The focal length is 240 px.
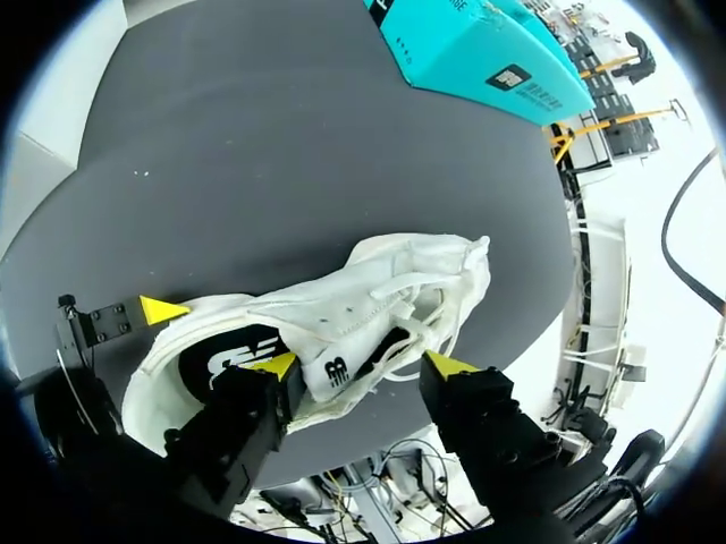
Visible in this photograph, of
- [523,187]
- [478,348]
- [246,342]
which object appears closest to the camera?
[246,342]

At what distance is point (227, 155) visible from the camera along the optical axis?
6.49 inches

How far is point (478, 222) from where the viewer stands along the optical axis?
0.262m

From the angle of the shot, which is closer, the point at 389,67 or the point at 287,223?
the point at 287,223

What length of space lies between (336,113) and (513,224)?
0.888 ft

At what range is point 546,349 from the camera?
65.30 inches

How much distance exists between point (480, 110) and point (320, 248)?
31.6 centimetres

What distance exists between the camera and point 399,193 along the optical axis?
0.223 metres

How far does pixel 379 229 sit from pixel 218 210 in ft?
0.464

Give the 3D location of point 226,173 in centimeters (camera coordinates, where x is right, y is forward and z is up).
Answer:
(-11.6, 16.6, 7.8)

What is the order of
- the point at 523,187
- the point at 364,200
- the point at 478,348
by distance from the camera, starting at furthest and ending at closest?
the point at 523,187
the point at 478,348
the point at 364,200

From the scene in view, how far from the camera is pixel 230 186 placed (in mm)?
168

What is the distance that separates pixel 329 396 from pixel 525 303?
329 mm

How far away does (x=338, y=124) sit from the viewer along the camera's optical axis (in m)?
0.200

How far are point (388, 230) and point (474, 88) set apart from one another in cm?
24.7

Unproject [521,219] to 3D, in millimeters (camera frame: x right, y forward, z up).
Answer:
(234, 300, 72)

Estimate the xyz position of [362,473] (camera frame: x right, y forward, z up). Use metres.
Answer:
(-0.010, 0.729, -0.861)

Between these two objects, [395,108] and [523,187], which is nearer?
[395,108]

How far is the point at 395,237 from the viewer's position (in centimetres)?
20.1

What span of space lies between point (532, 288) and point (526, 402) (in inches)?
85.61

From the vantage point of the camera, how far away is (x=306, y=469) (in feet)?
0.624

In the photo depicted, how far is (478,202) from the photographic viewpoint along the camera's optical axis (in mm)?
263

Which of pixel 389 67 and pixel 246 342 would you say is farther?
pixel 389 67
